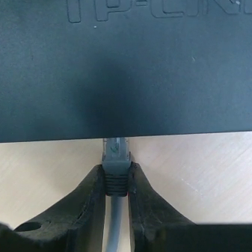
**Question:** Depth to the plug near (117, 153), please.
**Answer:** 5.5 inches

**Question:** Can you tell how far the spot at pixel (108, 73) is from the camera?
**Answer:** 4.3 inches

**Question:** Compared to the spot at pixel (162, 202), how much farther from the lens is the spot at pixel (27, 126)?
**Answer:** 0.9 inches

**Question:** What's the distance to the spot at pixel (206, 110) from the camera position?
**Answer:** 4.6 inches

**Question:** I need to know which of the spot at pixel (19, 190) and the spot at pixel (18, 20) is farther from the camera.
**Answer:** the spot at pixel (19, 190)

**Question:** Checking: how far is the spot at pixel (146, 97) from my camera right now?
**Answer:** 4.4 inches

